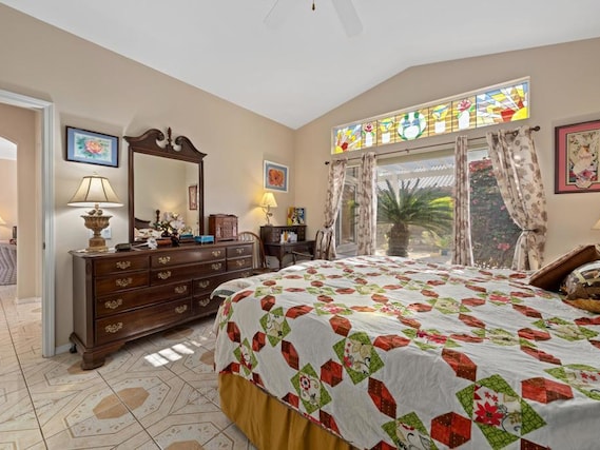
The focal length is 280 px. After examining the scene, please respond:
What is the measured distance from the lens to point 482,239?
3.14m

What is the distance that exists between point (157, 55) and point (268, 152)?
1.86 m

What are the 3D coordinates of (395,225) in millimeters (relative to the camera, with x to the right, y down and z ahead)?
(1341, 1, 3837)

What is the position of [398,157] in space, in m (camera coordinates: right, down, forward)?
(1.34, -0.92, 3.75)

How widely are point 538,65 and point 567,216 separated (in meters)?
1.54

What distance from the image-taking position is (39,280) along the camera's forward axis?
3844mm

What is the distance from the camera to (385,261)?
2.48m

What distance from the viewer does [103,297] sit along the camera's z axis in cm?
226

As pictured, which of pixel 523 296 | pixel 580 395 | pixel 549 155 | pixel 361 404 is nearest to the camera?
pixel 580 395

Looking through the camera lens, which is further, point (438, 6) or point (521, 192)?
point (521, 192)

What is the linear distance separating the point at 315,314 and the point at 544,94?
3284mm

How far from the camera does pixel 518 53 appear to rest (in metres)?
2.88

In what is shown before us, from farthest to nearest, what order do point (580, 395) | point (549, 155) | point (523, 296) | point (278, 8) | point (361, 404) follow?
point (549, 155)
point (278, 8)
point (523, 296)
point (361, 404)
point (580, 395)

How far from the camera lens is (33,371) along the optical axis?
7.11ft

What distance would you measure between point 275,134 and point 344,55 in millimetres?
1663

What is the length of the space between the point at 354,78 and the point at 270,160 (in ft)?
5.46

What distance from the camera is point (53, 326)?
2417 millimetres

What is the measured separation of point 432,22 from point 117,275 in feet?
11.9

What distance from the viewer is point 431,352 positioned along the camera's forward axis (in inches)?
34.4

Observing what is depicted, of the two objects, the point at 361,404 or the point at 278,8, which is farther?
the point at 278,8

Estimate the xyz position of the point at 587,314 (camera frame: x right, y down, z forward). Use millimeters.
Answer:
(1238, 386, 1171)

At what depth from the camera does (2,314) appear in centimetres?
333

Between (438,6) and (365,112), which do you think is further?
(365,112)
